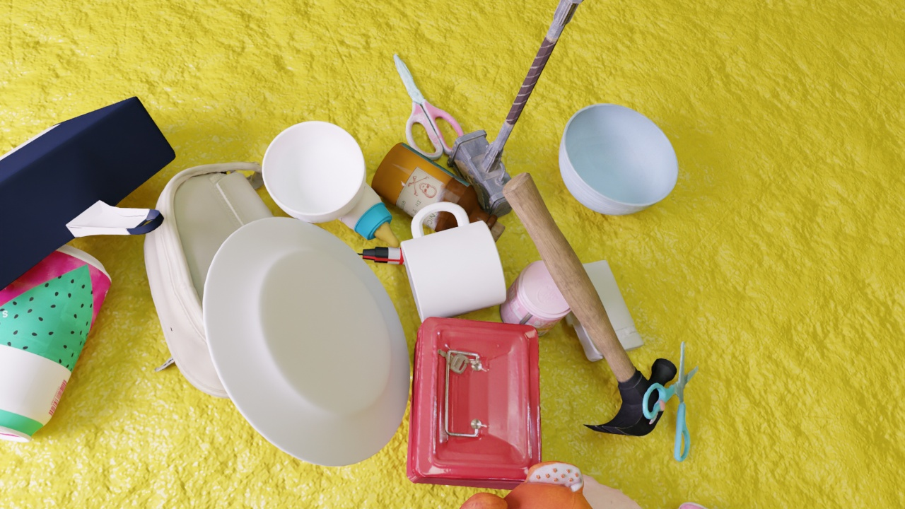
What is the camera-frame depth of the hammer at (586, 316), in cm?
66.4
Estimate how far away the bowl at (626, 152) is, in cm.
82.0
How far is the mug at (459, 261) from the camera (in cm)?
68.7
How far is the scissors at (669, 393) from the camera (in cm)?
71.2
